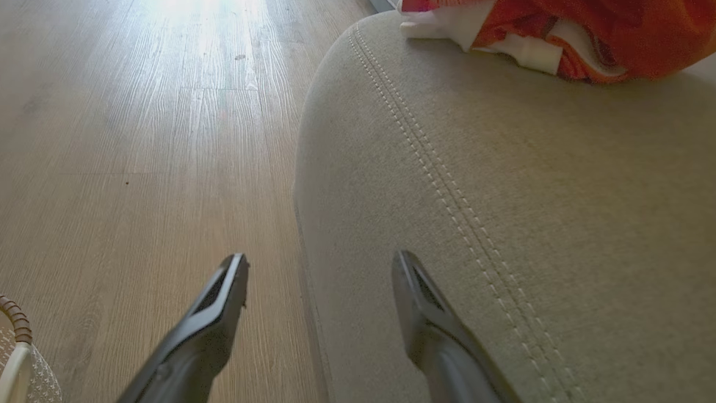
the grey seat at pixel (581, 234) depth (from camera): 162 millimetres
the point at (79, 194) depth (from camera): 540 millimetres
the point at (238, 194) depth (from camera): 611 millimetres
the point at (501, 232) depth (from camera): 167 millimetres
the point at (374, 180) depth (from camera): 235 millimetres
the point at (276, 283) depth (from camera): 509 millimetres
